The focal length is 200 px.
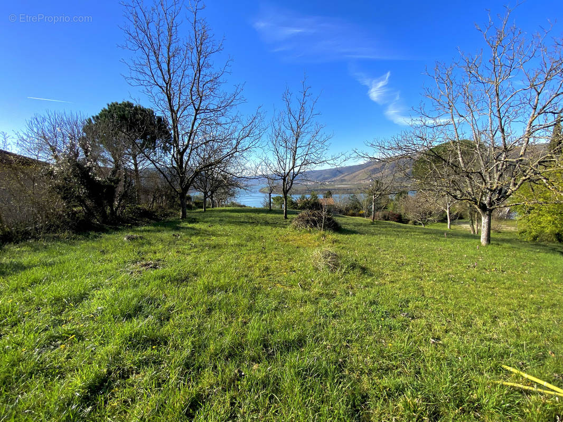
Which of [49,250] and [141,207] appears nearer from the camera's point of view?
[49,250]

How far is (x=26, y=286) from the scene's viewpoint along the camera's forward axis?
3031 mm

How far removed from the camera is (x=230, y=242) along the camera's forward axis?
22.9ft

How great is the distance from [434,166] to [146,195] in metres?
19.0

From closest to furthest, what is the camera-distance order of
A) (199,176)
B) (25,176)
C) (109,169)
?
1. (25,176)
2. (109,169)
3. (199,176)

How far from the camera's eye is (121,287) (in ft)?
10.6

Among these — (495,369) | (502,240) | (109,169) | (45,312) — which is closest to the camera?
(495,369)

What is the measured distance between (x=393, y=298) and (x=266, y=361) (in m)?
2.70

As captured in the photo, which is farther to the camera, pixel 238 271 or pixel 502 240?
pixel 502 240

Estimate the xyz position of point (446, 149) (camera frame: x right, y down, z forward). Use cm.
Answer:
(786, -296, 967)

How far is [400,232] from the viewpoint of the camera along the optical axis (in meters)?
13.3

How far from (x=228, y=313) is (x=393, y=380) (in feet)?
6.62

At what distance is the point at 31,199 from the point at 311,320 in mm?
9580

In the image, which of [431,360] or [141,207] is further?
[141,207]

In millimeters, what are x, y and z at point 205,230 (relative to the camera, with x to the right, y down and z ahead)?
(-3366, 874, 8953)

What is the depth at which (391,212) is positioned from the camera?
3441 cm

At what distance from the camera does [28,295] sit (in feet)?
9.14

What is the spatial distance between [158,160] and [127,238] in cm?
800

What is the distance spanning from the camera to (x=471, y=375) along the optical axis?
1.98 m

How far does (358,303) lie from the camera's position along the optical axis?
11.2ft

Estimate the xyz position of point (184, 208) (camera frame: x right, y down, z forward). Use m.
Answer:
(-5.97, -0.18, 12.51)

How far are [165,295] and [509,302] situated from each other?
6156mm

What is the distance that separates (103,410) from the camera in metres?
1.47
